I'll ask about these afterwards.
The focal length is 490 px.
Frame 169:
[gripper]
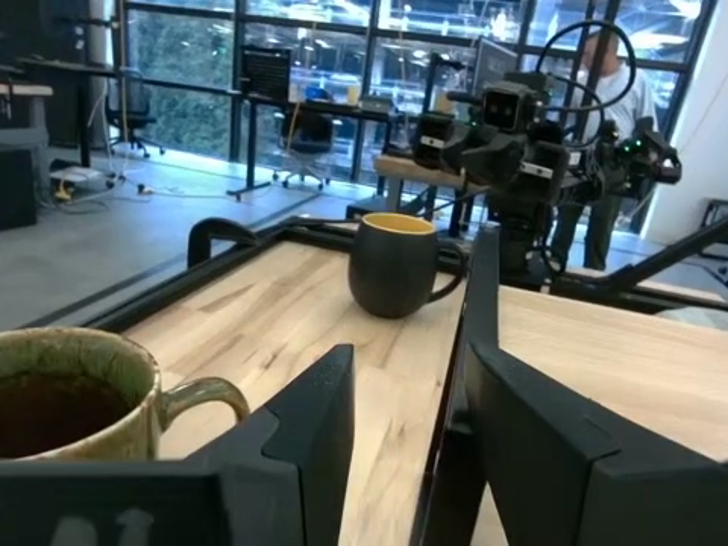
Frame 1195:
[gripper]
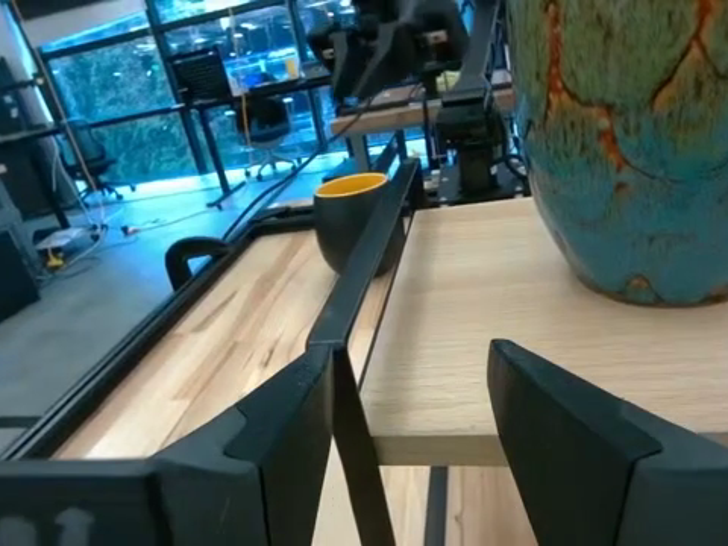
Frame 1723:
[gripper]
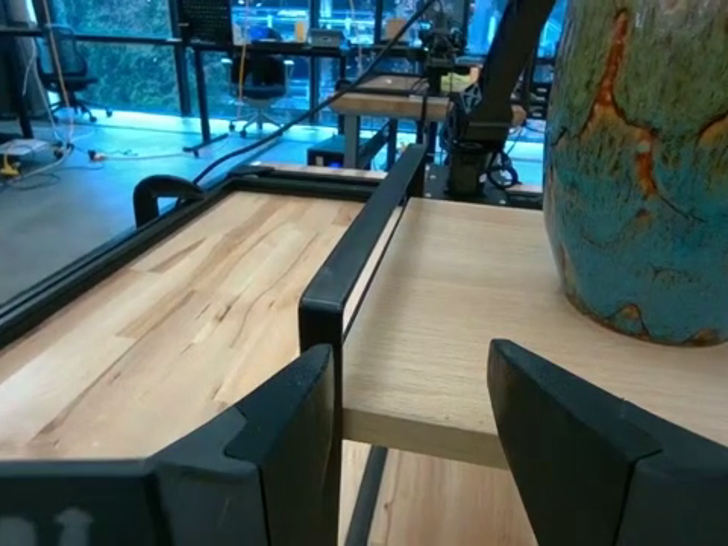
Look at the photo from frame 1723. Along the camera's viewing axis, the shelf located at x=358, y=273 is 13.3 centimeters out.
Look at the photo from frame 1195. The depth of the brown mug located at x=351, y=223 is 56.9 centimeters.
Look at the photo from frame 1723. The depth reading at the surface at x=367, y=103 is 209.8 centimeters.
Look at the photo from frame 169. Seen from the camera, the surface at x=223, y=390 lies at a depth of 26.0 centimeters.
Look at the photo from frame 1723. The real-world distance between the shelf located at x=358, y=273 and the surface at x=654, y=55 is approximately 9.2 centimeters.
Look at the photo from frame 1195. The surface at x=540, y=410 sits 7.9 centimeters from the camera.
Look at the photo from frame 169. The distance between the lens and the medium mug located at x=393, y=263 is 57.0 centimeters.
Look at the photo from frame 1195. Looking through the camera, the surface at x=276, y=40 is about 425.8 centimeters away.
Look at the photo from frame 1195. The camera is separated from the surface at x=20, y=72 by 429.8 centimeters.
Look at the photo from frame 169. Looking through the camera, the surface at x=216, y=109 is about 511.9 centimeters away.
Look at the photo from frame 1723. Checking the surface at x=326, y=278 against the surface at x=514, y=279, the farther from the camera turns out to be the surface at x=514, y=279.
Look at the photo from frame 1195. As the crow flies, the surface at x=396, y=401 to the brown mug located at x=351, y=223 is 43.1 centimeters.
